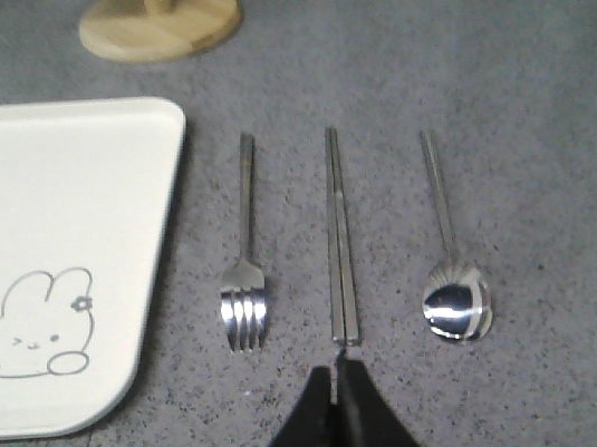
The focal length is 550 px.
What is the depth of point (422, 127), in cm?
39.9
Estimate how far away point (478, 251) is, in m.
0.324
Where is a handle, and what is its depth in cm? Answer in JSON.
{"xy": [434, 172], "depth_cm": 36.3}
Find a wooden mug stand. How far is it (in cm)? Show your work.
Location: (119, 30)
Edges: (79, 31), (232, 31)
Apparent size = 232 − 79 = 153 px
Physical size ≈ 13.5 cm
Distance from the camera = focal length × physical size / apparent size = 550 × 13.5 / 153 = 48.5 cm
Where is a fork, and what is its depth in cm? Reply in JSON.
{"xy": [243, 309], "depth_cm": 29.3}
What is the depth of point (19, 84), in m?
0.456
